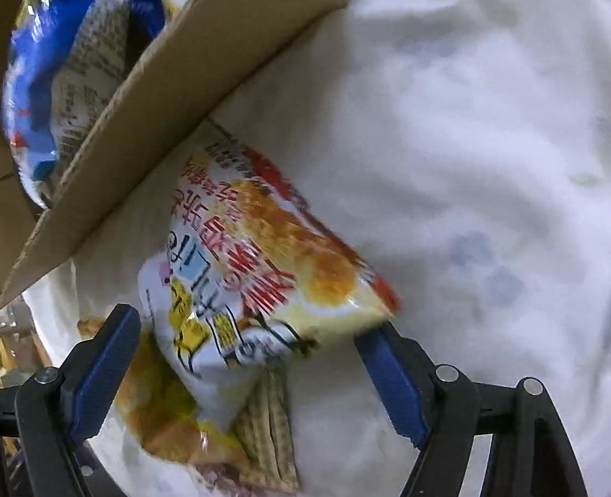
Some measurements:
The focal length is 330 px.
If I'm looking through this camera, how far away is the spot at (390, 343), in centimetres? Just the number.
9.2

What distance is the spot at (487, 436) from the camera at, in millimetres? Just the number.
100

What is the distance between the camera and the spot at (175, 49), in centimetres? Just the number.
5.6

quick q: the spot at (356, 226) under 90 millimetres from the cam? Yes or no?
No

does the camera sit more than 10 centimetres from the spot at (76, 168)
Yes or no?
No

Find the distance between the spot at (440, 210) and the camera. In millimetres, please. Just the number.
105

